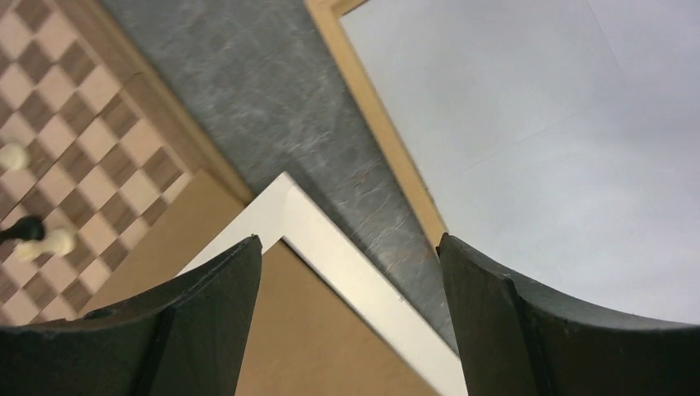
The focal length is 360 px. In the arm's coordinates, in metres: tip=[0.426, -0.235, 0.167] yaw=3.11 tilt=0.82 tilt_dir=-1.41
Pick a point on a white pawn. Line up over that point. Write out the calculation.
White pawn: pixel (13, 153)
Where the gripper would land: (388, 206)
Offset right in the picture ≈ -0.335 m
Offset up in the picture ≈ 0.045 m
Picture right, in the arm's axes = (cos(yaw), sin(yaw)) = (cos(3.11), sin(3.11)) = (-1.000, 0.032)
Picture up, in the arm's axes = (-sin(yaw), cos(yaw)) = (-0.032, -1.000)
Move = offset right × picture right + offset up × picture up = -0.335 × (-1.000, 0.032) + 0.045 × (-0.032, -1.000) = (0.334, -0.056) m
Target = tip + move = (0.426, -0.235) + (0.334, -0.056) = (0.760, -0.291) m
Length of the move = √(0.334² + (-0.056)²) = 0.339 m
Lined up to begin with (within 0.02 m)? 0.339 ≥ 0.02, so no
